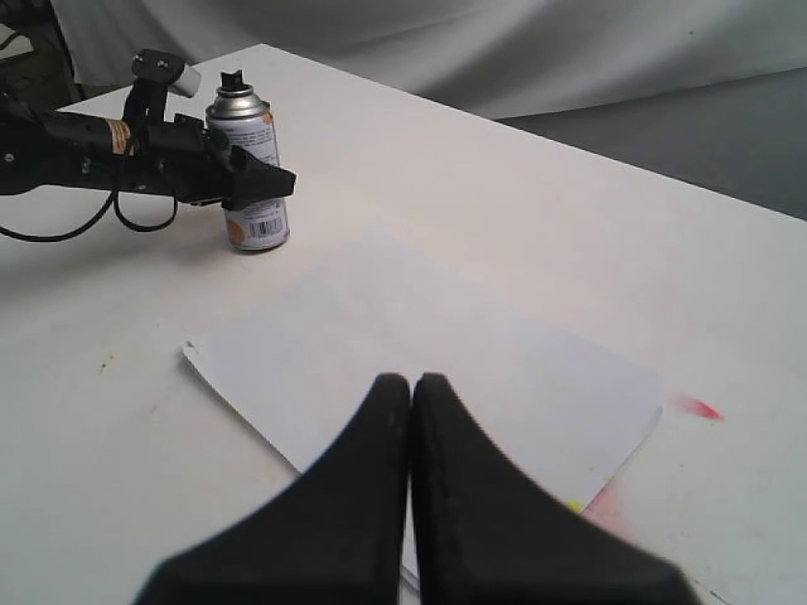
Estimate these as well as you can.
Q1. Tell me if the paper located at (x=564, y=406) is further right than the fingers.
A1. Yes

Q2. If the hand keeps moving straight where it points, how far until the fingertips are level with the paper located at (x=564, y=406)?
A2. Around 28.0 cm to go.

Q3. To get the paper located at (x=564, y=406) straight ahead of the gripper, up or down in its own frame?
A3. Move down.

